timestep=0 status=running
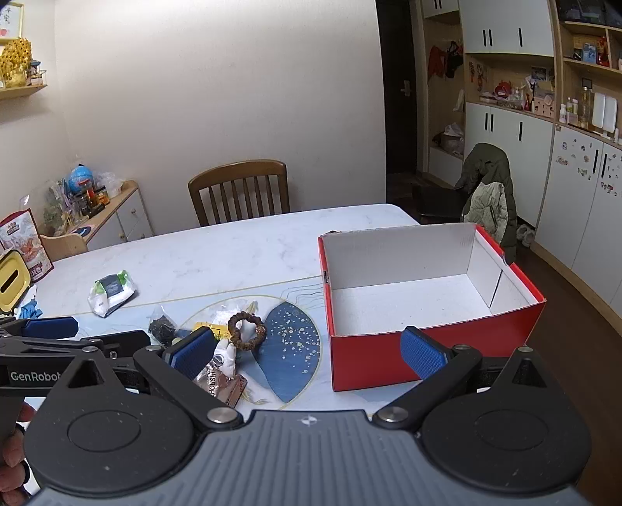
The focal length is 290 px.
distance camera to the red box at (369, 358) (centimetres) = 29.8
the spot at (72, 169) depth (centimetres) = 104.1
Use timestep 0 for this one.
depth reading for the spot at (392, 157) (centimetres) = 300.3
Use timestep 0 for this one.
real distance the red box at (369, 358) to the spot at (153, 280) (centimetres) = 50.9
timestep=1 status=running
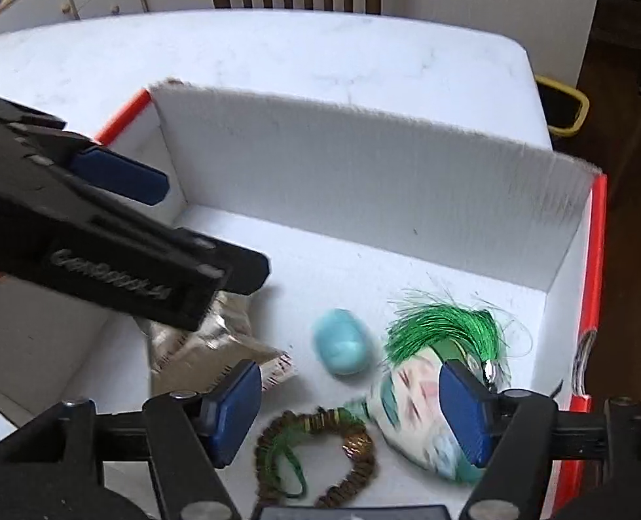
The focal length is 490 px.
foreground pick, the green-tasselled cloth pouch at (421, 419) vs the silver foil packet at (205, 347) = green-tasselled cloth pouch
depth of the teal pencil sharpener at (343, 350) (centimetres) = 26.9
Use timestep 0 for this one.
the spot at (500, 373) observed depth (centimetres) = 6.5
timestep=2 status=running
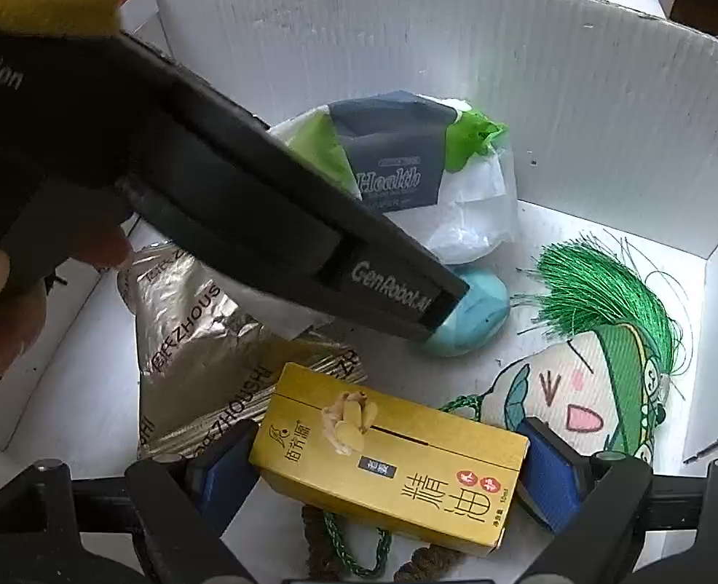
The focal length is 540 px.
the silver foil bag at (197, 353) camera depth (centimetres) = 18.7
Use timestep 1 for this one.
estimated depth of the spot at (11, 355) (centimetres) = 23.4
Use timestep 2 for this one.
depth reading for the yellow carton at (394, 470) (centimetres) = 11.8
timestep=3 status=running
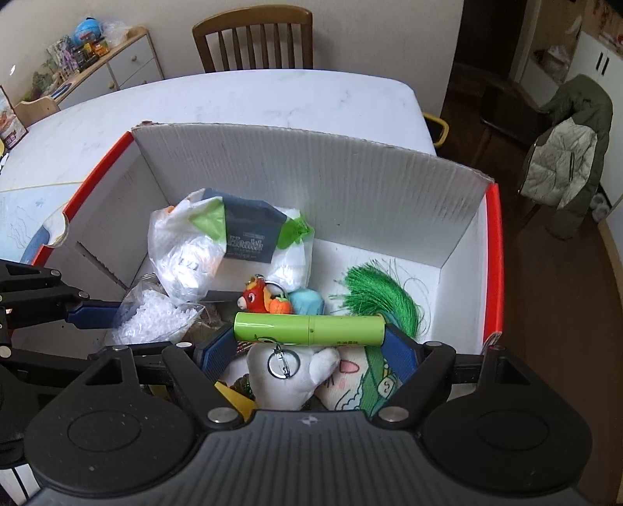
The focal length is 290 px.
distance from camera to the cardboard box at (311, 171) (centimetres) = 19.2
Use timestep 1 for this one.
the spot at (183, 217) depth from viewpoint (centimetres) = 36.5
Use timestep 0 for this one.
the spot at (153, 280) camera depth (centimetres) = 58.7
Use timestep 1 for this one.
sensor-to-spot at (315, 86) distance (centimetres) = 45.9
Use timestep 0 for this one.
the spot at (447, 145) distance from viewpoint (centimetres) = 254.4
